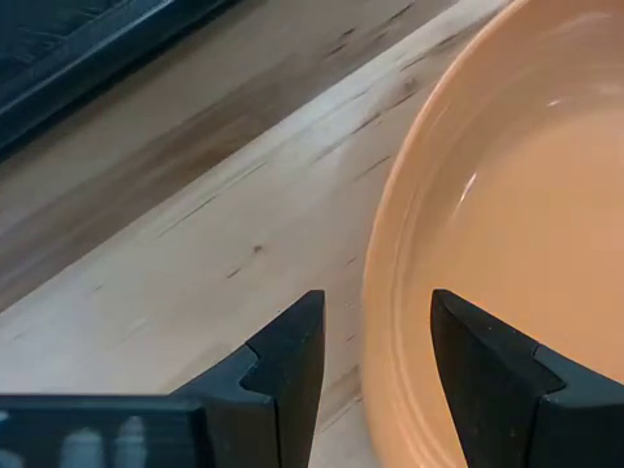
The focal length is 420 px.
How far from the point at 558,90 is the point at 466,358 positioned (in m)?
0.128

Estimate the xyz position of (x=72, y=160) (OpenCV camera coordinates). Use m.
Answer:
(-0.074, -0.023, 0.136)

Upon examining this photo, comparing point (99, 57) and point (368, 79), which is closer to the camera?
point (99, 57)

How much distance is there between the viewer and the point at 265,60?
14.5 centimetres

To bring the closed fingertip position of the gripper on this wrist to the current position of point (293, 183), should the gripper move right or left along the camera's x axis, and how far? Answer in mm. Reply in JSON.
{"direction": "left", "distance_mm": 25}

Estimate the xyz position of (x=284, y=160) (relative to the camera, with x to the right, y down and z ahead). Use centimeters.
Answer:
(-0.9, -2.6, 15.0)

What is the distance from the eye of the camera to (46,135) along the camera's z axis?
0.133 metres

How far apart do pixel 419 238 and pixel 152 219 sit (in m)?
0.092

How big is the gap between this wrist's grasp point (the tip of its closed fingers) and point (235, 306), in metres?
0.062

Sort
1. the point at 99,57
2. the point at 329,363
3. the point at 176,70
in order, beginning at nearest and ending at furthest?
the point at 99,57 → the point at 176,70 → the point at 329,363

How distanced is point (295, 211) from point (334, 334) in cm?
4.9

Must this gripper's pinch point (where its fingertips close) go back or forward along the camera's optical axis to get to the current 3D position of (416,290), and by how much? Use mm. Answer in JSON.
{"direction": "forward", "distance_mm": 44}

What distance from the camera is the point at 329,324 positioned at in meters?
0.159

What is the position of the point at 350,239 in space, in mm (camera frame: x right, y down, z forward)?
(15, 2, 158)

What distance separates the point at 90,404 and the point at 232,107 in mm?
122

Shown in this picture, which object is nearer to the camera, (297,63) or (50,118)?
(50,118)

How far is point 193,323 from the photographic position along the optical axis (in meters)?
0.148

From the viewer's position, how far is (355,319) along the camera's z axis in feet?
0.529

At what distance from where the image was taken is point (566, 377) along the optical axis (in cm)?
6.0

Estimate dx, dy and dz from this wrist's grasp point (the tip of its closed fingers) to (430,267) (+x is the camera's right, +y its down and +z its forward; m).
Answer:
(0.026, -0.008, 0.046)

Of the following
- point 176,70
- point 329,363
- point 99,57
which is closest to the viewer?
point 99,57

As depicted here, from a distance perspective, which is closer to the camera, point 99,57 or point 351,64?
point 99,57

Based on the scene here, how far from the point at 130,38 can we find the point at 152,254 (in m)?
0.065

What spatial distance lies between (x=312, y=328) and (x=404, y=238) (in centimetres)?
7.5

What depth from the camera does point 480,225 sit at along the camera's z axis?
157mm

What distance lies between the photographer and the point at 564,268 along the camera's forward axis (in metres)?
0.163

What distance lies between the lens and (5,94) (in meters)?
0.124
